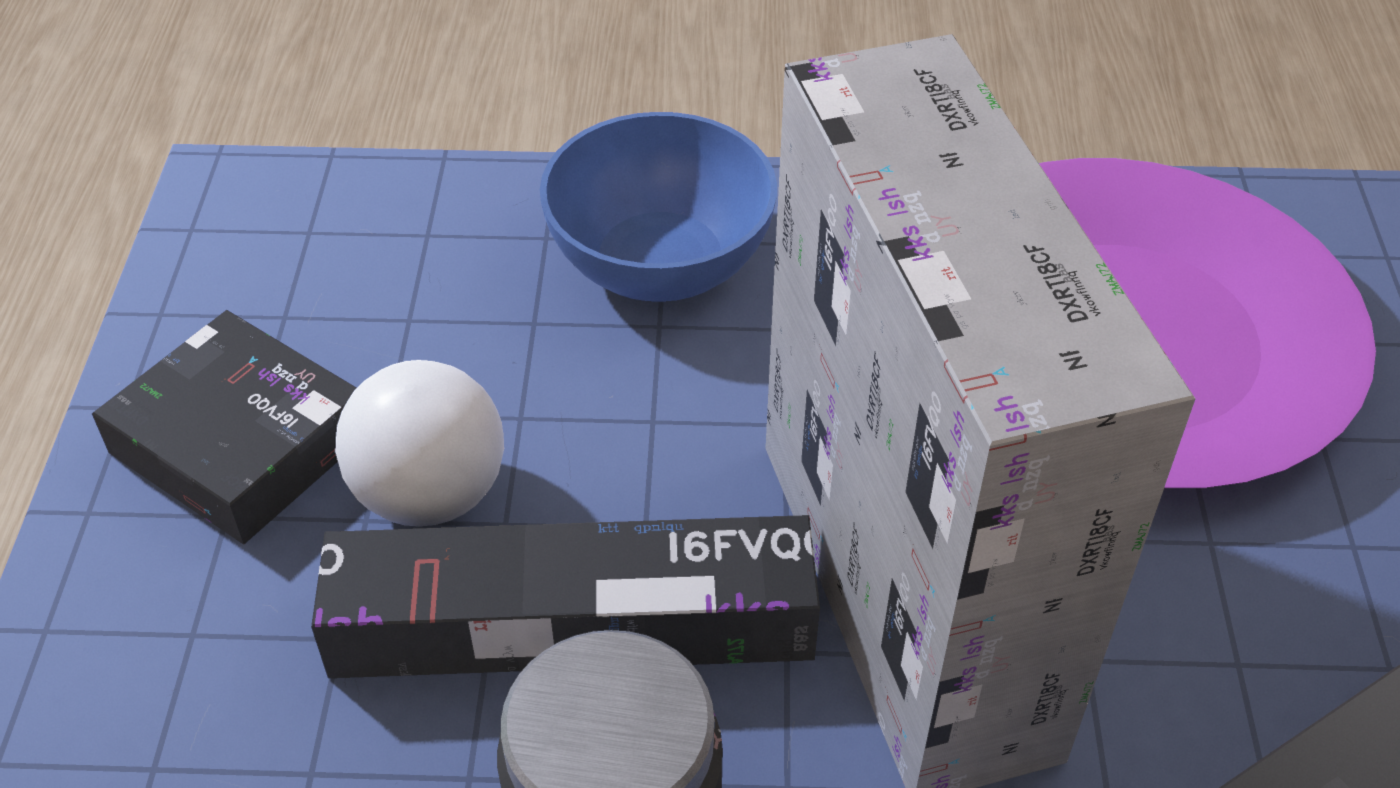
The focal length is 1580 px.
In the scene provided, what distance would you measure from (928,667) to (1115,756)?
0.113 meters

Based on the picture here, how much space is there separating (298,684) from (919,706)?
0.776ft

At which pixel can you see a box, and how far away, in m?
(957, 410), 0.436 m

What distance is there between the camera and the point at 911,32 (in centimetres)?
224.0

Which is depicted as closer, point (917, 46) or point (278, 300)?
point (917, 46)

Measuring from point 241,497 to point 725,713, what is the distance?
21.0 cm

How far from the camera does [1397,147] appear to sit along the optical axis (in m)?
2.073

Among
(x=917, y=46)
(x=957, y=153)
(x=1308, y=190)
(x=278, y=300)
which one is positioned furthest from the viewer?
(x=1308, y=190)

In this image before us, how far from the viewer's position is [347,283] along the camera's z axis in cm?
74.6

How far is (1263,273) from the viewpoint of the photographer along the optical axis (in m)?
0.737

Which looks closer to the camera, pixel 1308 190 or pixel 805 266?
pixel 805 266

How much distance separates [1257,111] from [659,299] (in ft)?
5.374

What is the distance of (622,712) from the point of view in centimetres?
47.9

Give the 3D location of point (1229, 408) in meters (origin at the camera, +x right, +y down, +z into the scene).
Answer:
(0.231, 0.006, 0.689)

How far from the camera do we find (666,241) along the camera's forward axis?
76.0 centimetres

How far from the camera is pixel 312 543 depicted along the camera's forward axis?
64.5cm

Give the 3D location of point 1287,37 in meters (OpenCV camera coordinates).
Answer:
(0.829, -0.503, 2.234)

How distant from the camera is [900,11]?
2.274 meters
